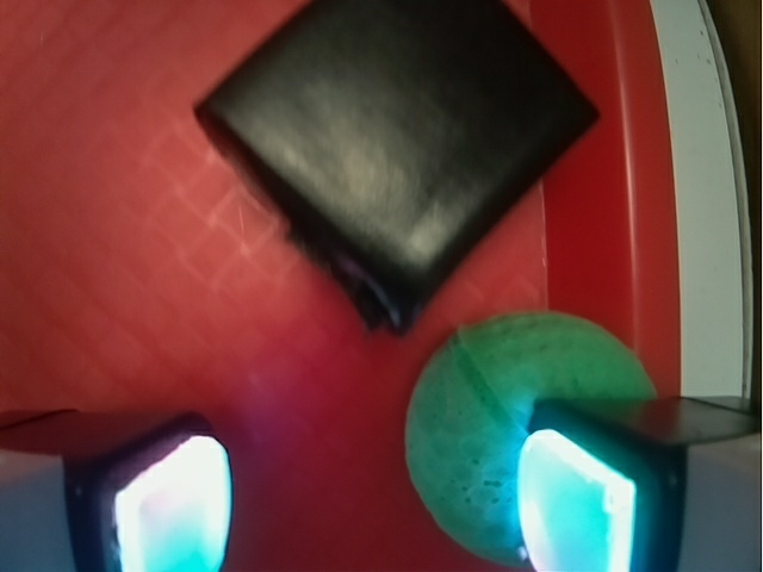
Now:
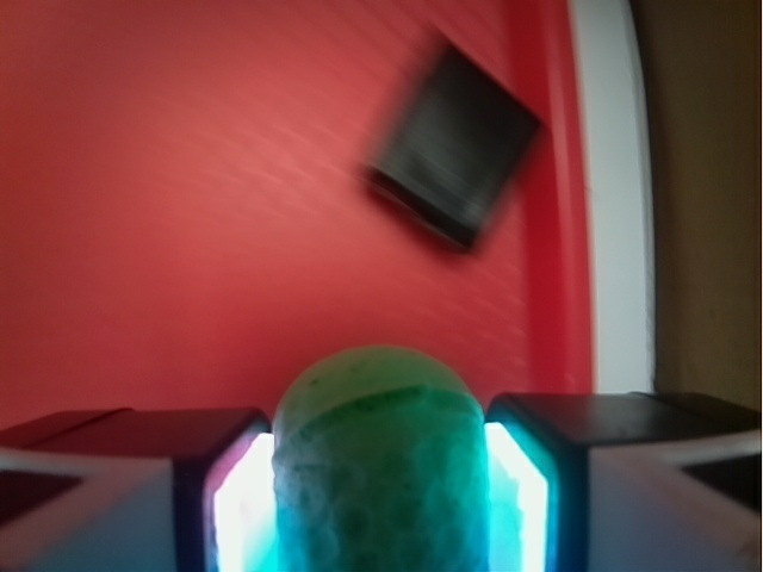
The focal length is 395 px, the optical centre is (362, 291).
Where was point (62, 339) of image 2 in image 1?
out of view
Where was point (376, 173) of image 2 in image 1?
moved
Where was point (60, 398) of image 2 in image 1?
out of view
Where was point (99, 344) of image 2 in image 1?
out of view
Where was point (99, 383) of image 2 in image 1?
out of view
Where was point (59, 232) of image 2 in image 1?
out of view
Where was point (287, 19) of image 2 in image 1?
out of view
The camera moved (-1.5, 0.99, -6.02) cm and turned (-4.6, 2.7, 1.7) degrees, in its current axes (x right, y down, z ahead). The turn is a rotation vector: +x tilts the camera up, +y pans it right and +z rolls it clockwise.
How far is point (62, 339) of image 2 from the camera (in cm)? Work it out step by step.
Match in image 1: out of view, so can't triangulate
Estimated depth ≈ 11.1 cm
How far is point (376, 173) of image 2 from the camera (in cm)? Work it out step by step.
Match in image 1: it moved, so can't triangulate
Estimated depth ≈ 11.1 cm
